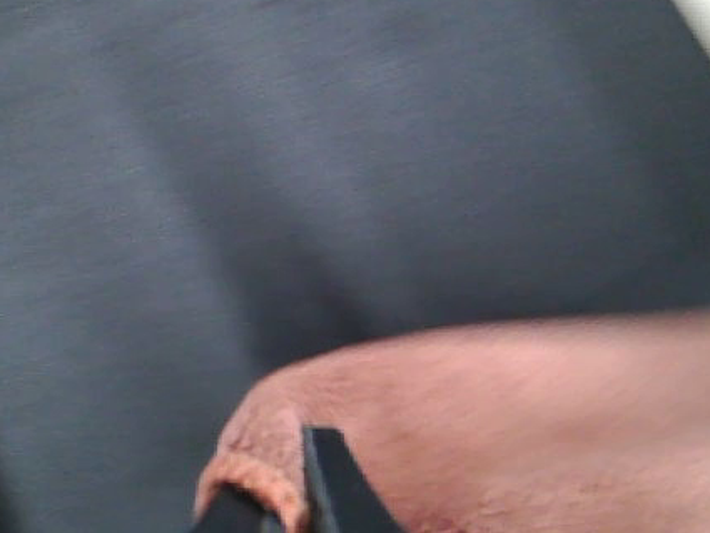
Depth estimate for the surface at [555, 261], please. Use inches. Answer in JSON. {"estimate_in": 18.9}
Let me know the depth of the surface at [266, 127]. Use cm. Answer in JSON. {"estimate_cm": 46.9}
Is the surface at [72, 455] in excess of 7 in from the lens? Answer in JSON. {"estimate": true}
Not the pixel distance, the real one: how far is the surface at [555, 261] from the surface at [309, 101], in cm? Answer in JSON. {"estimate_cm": 16.7}
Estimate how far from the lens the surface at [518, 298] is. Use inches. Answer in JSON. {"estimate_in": 18.6}
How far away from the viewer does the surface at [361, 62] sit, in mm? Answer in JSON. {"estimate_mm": 487}
